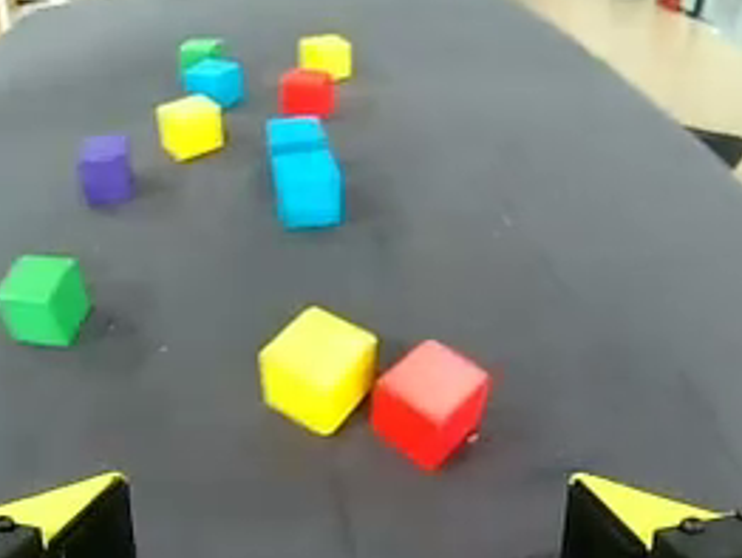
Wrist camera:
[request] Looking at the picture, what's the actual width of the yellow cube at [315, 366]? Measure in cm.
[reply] 4 cm
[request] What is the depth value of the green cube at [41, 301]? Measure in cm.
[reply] 23 cm
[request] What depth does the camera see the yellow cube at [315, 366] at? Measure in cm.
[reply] 21 cm
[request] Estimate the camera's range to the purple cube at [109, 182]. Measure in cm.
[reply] 33 cm
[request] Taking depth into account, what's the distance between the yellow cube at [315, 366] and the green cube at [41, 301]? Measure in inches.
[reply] 5 in
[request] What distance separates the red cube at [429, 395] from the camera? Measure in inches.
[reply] 8 in
